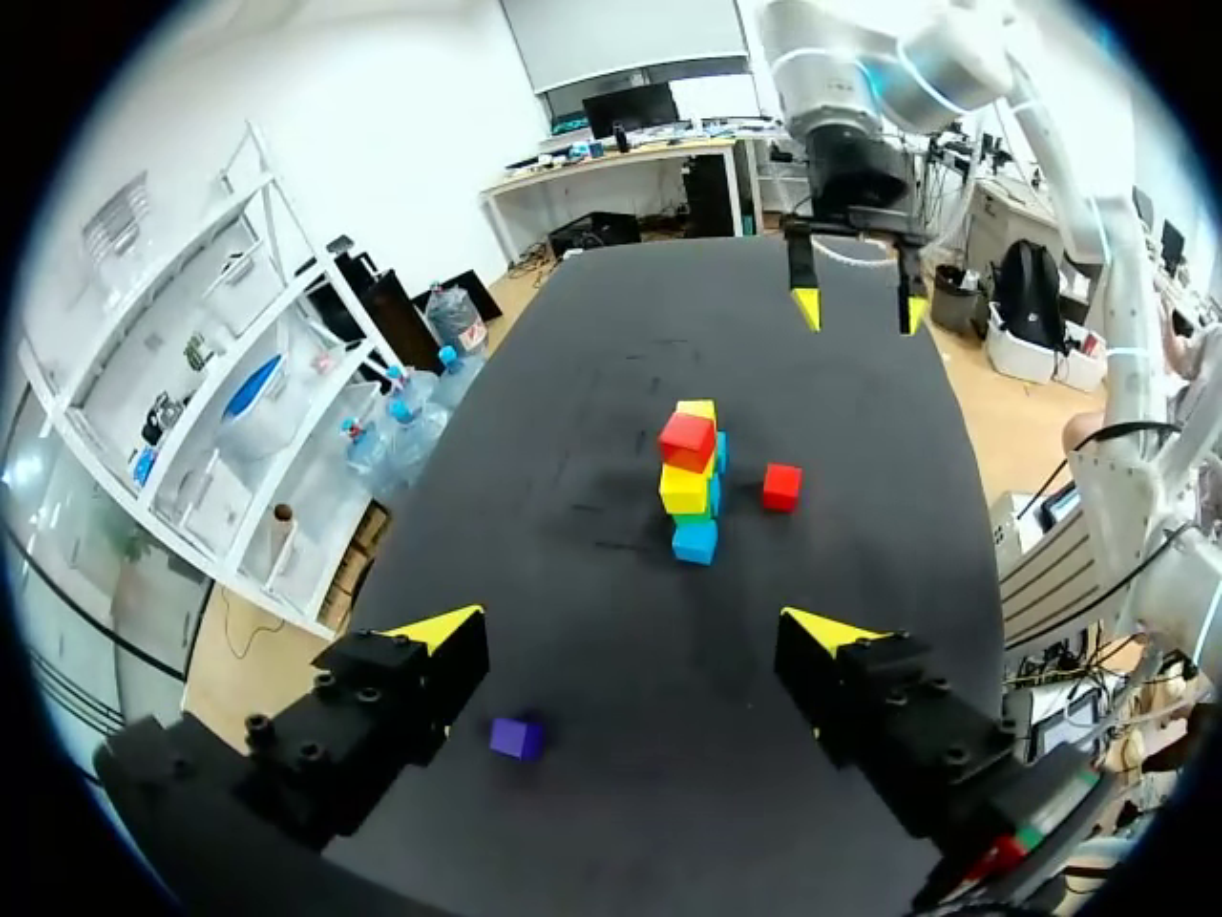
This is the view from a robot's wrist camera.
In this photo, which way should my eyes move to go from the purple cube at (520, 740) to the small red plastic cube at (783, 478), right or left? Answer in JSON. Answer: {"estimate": "right"}
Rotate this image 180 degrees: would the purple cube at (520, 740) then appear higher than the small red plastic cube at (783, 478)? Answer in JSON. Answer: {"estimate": "yes"}
